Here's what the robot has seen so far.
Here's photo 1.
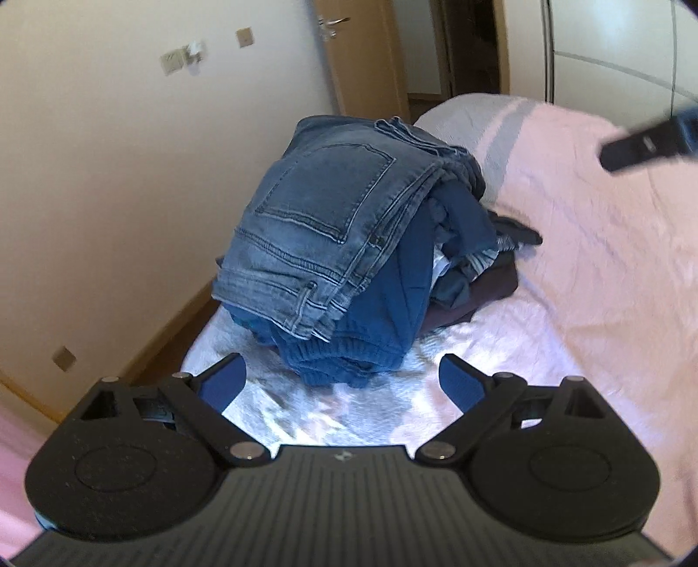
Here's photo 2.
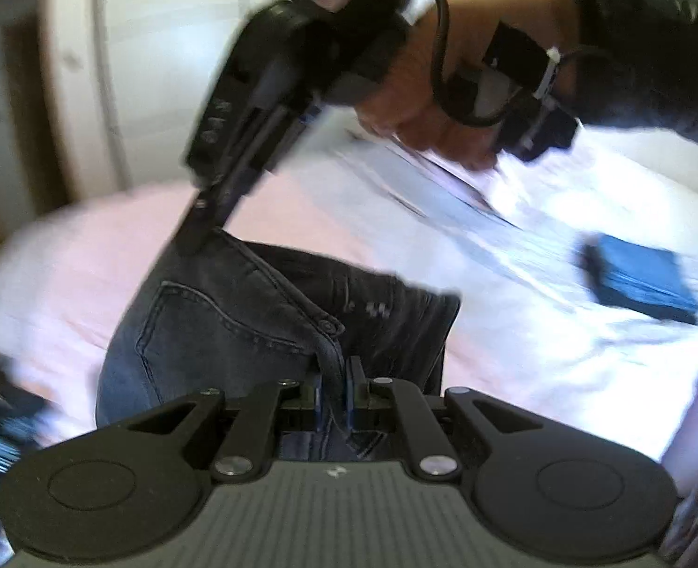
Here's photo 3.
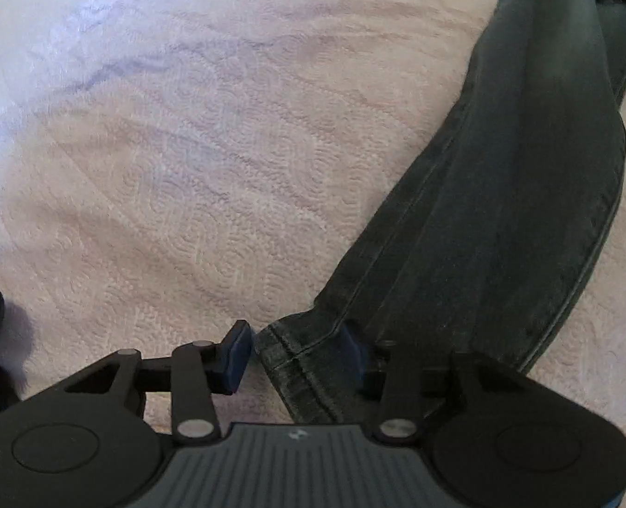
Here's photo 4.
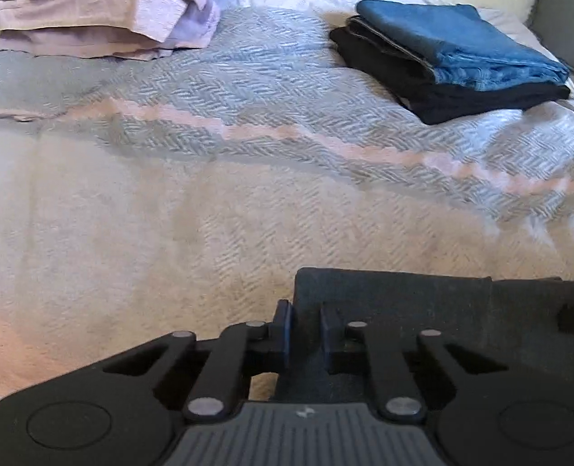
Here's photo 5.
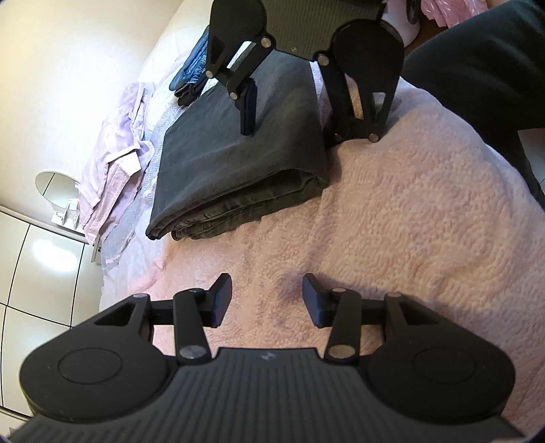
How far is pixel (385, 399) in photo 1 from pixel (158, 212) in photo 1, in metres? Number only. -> 1.286
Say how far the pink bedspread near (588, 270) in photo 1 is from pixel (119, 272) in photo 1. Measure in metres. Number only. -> 1.543
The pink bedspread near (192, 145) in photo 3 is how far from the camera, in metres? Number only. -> 0.181
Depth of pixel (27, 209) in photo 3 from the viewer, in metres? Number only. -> 0.174
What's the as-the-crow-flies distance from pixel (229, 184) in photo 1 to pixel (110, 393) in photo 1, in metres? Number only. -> 1.625
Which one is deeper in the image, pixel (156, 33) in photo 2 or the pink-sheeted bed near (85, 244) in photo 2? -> pixel (156, 33) in photo 2
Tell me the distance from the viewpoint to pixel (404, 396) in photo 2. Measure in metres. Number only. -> 0.094
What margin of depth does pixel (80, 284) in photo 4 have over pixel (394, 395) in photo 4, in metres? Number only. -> 0.178
